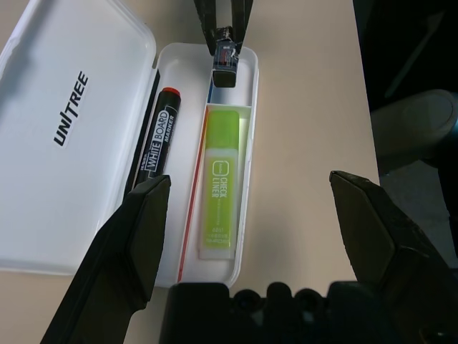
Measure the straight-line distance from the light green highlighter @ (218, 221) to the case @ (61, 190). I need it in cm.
around 9.7 centimetres

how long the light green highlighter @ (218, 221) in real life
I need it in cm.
around 11.1 centimetres

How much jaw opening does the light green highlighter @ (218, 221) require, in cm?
around 2.3 centimetres

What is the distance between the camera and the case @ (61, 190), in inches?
around 6.5 inches

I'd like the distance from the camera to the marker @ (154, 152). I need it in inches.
around 8.0 inches

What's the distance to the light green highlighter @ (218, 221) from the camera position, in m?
around 0.191 metres

